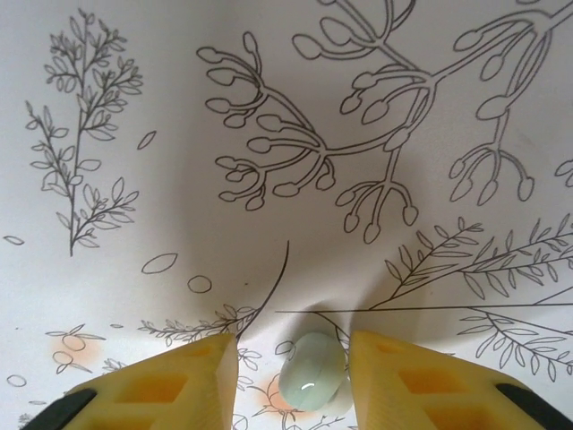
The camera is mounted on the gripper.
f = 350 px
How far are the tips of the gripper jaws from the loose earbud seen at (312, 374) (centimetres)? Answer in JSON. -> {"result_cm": 0.8}
